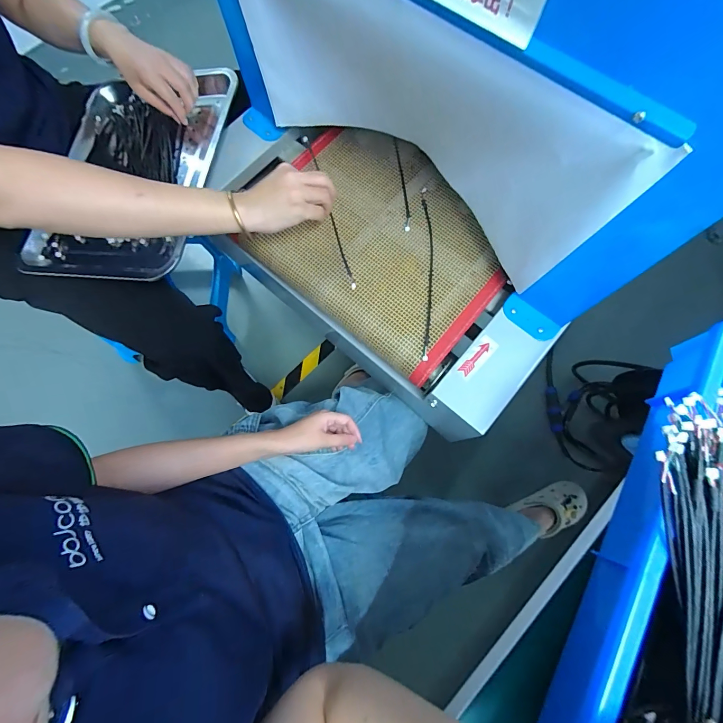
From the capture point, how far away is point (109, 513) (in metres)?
0.31

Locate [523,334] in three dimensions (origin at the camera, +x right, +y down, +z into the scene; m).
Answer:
(0.224, -0.037, 0.494)

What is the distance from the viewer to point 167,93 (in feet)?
1.90

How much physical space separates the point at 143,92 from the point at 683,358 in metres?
0.84

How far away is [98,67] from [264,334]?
27.70 inches

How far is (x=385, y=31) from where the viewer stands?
0.37 metres

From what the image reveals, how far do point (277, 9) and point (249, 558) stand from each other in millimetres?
657

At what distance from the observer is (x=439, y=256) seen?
54.5 cm

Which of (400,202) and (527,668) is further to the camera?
(400,202)

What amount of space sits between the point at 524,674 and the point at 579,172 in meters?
0.44

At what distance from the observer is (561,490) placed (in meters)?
0.93

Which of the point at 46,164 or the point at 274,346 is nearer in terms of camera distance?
the point at 46,164

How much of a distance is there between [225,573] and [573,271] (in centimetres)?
49.6

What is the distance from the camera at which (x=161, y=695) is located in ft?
0.75

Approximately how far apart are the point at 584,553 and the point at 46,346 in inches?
54.87

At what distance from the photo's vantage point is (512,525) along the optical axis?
0.78 meters

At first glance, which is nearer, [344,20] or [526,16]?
[526,16]

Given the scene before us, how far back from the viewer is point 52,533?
0.27 metres

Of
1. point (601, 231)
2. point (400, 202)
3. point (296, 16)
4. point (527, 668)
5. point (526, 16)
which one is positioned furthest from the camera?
point (400, 202)

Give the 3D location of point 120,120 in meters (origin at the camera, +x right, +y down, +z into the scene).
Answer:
(-0.442, -0.442, 0.656)

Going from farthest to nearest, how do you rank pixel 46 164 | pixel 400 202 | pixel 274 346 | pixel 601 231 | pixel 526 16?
pixel 274 346 > pixel 400 202 > pixel 46 164 > pixel 601 231 > pixel 526 16

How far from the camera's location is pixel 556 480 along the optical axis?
3.169 feet

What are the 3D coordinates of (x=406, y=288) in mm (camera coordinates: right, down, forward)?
(68, -109, 534)
